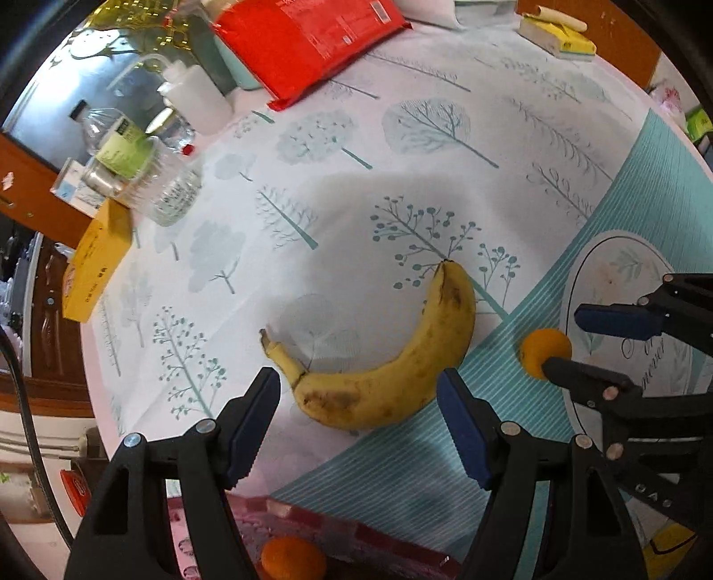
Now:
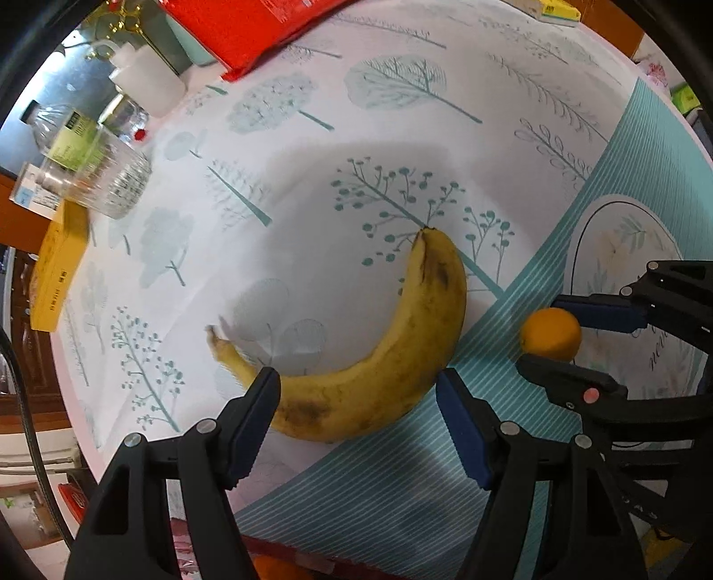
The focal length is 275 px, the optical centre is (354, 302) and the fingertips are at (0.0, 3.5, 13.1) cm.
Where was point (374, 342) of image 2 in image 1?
[400, 348]
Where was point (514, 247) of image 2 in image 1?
[519, 278]
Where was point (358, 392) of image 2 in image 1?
[384, 385]
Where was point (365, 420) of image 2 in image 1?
[389, 408]
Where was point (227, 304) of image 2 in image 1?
[273, 313]
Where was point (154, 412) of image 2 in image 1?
[191, 403]
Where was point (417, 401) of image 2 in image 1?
[432, 396]
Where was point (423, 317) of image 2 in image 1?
[439, 329]
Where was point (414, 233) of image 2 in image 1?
[437, 263]
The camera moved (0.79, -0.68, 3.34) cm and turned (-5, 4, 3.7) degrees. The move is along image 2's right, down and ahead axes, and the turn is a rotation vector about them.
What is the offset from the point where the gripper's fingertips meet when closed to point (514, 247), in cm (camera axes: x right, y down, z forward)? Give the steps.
Match in image 1: (519, 278)
Lens distortion: too large to triangulate
Depth ≈ 14.2 cm
Right of the camera ≈ 9.5 cm
Down from the camera ≈ -3.3 cm
From the fingertips = (right, down, depth) - fingertips = (9.5, -3.3, 14.2) - (0.0, 3.5, 13.1) = (9.5, -6.8, 1.1) cm
Between the fingers? no
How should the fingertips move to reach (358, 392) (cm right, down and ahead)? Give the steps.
Match in image 1: (384, 385)
Lens distortion: small
Corrected for the turn = (384, 385) rotated by (5, -4, -3.7) degrees = (369, 358)
Shift in y = 358 - 392 = -34 px
Pixels from centre = 358 - 302 = 56 px
Depth = (focal length * move down - pixels from centre * move ahead) / shift = (275 * (-0.68) - 56 * 3.34) / (-34) = (-187 - 187.04) / (-34) = -374.04 / (-34) = 11.0 cm
Right of the camera = (x - centre x) * depth / focal length = (358 - 354) * 11.0 / 275 = 0.2 cm
Down from the camera = (y - centre y) * depth / focal length = (392 - 302) * 11.0 / 275 = 3.6 cm
From the fingertips = (right, down, depth) - fingertips = (0.2, 3.6, 11.0) - (0.0, 3.5, 13.1) = (0.2, 0.1, -2.1) cm
Between the fingers? yes
